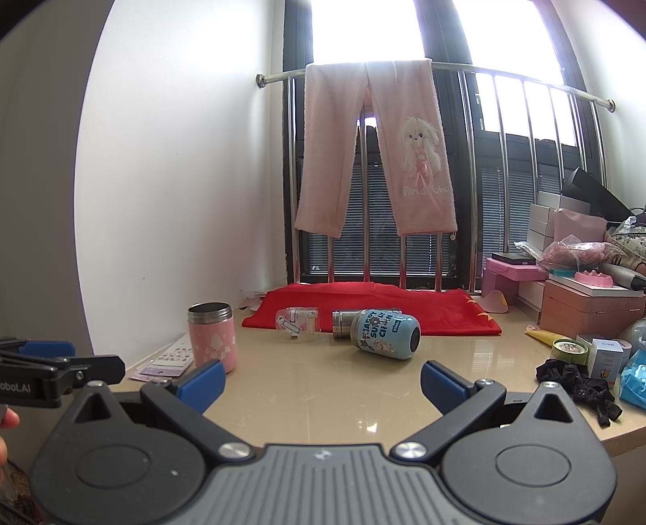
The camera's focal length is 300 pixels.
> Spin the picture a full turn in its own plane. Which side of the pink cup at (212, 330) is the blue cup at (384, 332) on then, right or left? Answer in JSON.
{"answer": "right"}
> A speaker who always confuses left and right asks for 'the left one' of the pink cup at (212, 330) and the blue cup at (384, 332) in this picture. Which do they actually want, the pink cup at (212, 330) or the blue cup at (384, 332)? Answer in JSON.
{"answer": "the blue cup"}
